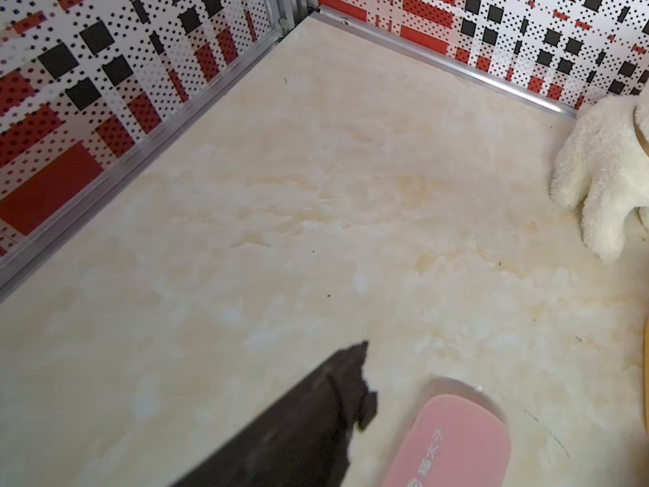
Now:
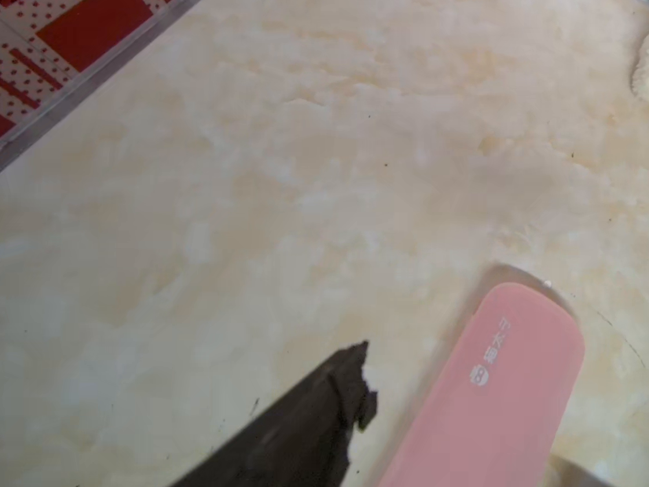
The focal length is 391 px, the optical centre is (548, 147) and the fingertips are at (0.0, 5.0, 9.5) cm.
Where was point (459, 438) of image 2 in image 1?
out of view
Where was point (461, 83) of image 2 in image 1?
[398, 209]
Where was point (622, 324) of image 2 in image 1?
[547, 418]
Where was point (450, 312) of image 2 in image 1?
[389, 431]
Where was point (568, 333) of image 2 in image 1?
[496, 435]
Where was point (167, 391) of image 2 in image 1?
out of view
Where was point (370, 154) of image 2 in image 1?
[313, 287]
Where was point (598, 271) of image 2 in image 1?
[524, 371]
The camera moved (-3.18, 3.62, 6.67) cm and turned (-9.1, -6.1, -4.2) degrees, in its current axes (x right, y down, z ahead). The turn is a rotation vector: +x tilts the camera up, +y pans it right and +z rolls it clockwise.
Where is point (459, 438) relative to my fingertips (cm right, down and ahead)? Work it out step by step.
In image 1: out of view, so can't triangulate
Estimated depth ≈ 22.6 cm
Right of the camera ≈ -5.1 cm
Down from the camera ≈ 15.8 cm
From the fingertips = (right, down, depth) - fingertips = (-5.1, 15.8, 22.6) - (0.0, 5.0, 9.5) = (-5.1, 10.8, 13.1) cm
Would closing now pinch that exact spot? no
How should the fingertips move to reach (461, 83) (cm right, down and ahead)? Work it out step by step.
In image 1: (398, 209)
Lens distortion: small, but non-square pixels can throw off triangulation
Estimated depth ≈ 33.0 cm
Right of the camera ≈ -7.3 cm
Down from the camera ≈ -5.1 cm
From the fingertips = (right, down, depth) - fingertips = (-7.3, -5.1, 33.0) - (0.0, 5.0, 9.5) = (-7.3, -10.1, 23.5) cm
Would closing now pinch that exact spot? no
